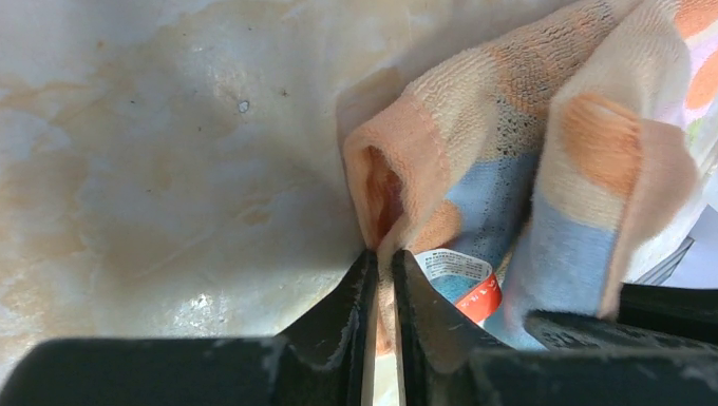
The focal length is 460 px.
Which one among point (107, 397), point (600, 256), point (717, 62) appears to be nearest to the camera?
point (107, 397)

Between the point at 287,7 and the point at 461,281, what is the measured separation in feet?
0.33

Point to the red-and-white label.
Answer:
(480, 300)

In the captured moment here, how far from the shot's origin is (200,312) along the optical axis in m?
0.12

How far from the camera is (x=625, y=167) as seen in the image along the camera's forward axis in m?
0.10

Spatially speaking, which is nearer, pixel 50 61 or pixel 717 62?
pixel 50 61

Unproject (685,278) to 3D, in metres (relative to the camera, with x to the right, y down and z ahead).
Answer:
(0.543, 0.126, 0.721)

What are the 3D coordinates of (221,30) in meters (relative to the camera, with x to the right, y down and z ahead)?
(-0.025, -0.031, 0.084)

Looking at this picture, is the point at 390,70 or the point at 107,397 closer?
the point at 107,397

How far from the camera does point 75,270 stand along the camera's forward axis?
0.09m

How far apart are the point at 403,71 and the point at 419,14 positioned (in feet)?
0.05

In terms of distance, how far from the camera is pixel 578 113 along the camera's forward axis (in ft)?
0.33

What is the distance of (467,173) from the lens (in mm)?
129

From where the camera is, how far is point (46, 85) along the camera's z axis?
0.237 feet

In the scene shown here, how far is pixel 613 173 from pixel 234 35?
0.08m

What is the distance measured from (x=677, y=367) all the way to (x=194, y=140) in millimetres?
86

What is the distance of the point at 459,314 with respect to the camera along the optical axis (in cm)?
9.1

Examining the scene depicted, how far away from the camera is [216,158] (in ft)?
0.32
